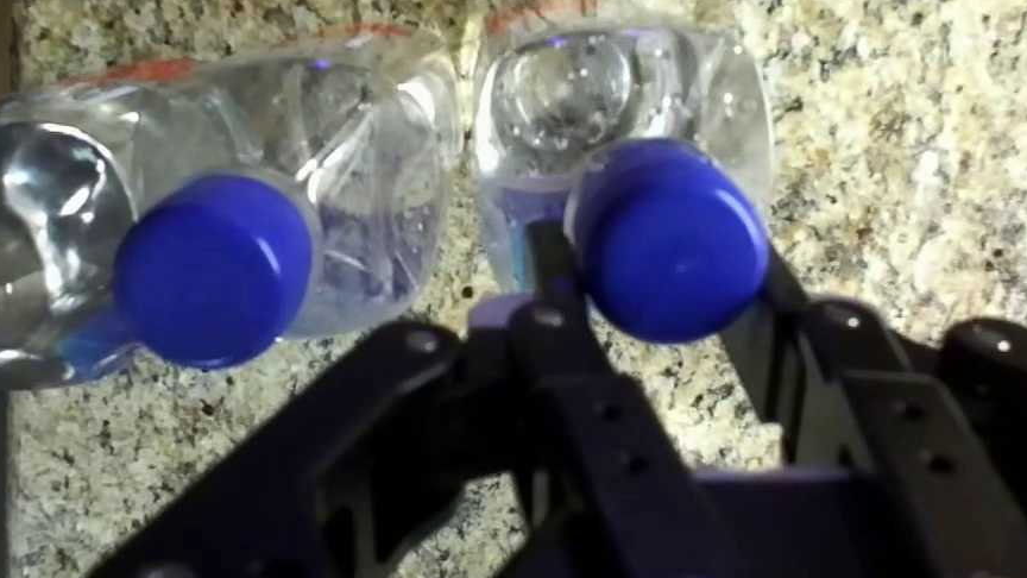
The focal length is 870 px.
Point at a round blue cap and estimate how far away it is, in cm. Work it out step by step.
Location: (215, 255)
Endpoints: (133, 328), (304, 215)
Apparent size = √((304 − 133)² + (328 − 215)²) = 205 px
Actual size ≈ 3.2 cm
Distance = focal length × actual size ÷ apparent size = 870 × 3.2 ÷ 205 = 13.6 cm
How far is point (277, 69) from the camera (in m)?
0.182
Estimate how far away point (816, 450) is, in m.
0.115
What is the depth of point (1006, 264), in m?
0.325
